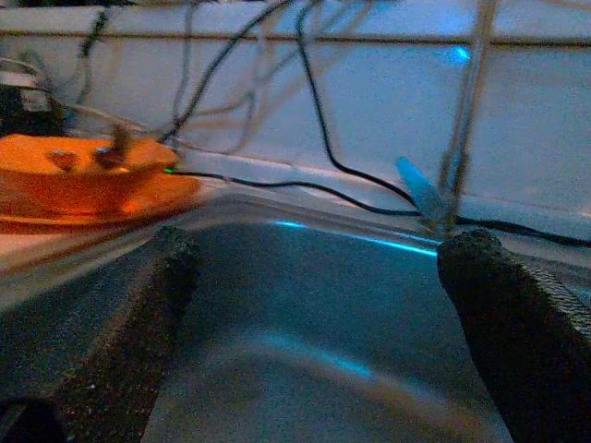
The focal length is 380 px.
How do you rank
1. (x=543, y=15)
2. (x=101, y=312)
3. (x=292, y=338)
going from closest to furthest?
(x=101, y=312) → (x=543, y=15) → (x=292, y=338)

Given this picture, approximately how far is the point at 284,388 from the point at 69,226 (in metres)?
0.272

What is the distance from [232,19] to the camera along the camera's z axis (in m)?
0.462

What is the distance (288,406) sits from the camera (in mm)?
381

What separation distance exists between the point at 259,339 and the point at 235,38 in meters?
0.375

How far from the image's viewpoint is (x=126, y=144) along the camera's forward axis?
0.979 ft

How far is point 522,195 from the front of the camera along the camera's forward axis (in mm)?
401

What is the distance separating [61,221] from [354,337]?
1.033 ft

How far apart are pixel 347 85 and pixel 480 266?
0.386 meters

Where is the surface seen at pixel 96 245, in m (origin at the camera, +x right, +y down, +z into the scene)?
(-0.169, 0.025, 0.318)

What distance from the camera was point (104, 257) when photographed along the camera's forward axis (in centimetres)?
30.5

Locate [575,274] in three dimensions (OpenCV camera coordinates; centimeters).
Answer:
(25.0, 5.1, 32.5)

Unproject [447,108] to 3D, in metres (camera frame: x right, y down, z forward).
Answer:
(0.164, -0.116, 0.393)

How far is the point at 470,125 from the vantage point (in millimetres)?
361

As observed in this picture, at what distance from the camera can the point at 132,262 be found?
3.05 inches

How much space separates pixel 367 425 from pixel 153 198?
323 mm

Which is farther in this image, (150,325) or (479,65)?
(479,65)

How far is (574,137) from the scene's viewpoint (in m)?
0.359

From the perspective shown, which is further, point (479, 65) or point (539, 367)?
point (479, 65)

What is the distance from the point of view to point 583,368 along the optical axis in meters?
0.057

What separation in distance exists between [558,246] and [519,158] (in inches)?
3.91

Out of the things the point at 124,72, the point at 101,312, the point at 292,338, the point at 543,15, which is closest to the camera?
the point at 101,312

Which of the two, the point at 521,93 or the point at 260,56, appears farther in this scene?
the point at 260,56
